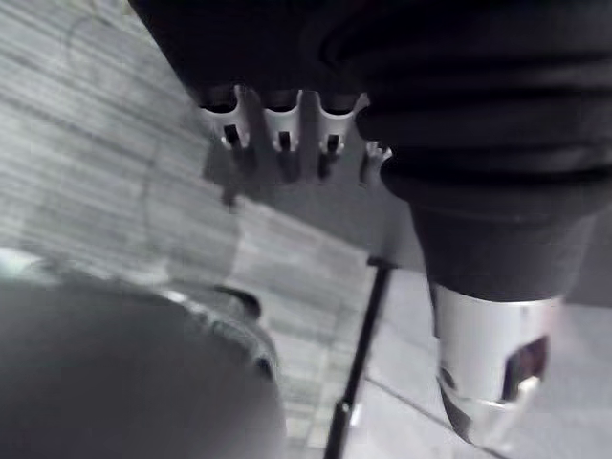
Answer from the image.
What is the depth value of the spot at (98, 28)? Round it. roughly 55 cm
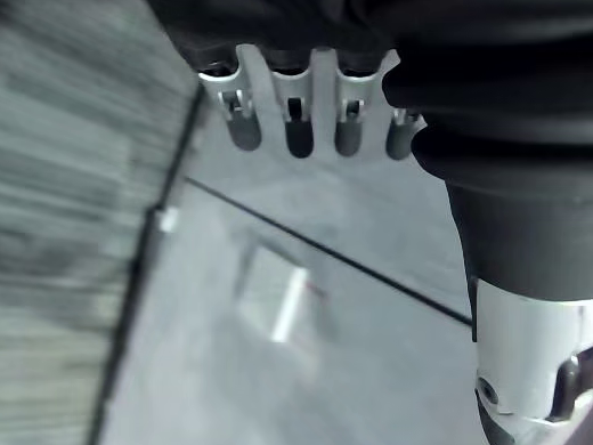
What is the depth value of the spot at (401, 242)? Round it. roughly 28 cm
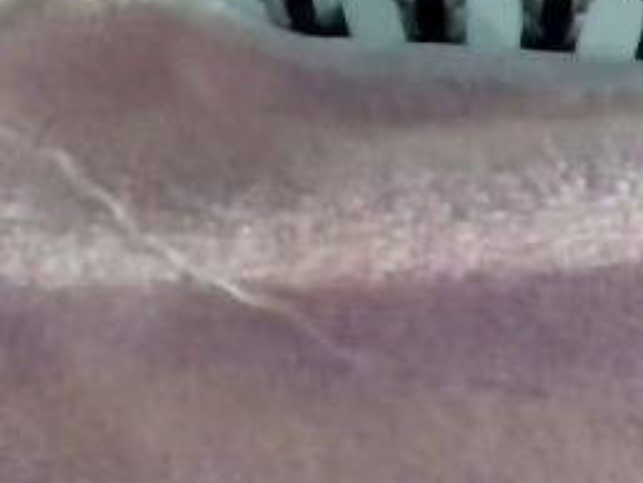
What is the depth value of the spot at (96, 284)? Round it. roughly 15 cm
